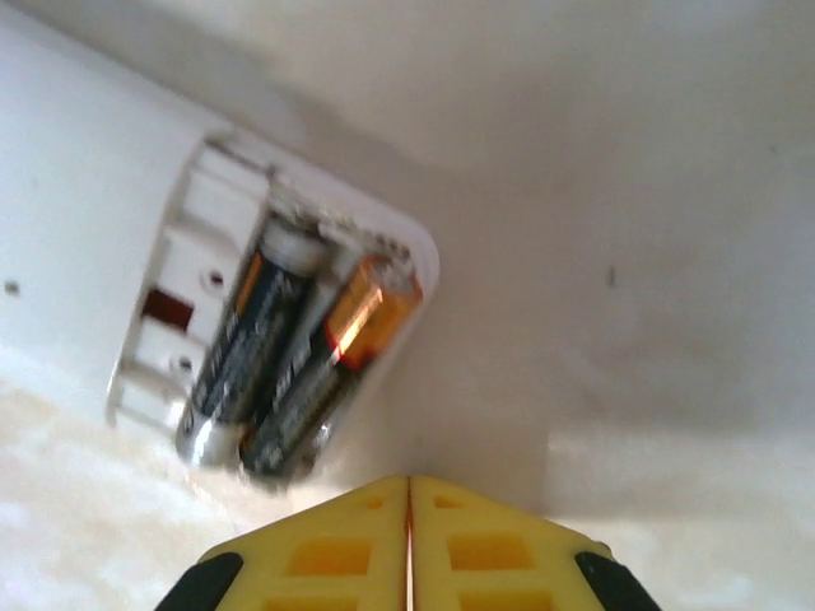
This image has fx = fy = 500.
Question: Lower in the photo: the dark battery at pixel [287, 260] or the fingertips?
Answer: The fingertips.

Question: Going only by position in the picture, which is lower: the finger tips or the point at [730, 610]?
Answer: The point at [730, 610].

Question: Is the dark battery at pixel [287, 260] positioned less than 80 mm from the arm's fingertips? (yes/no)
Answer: Yes.

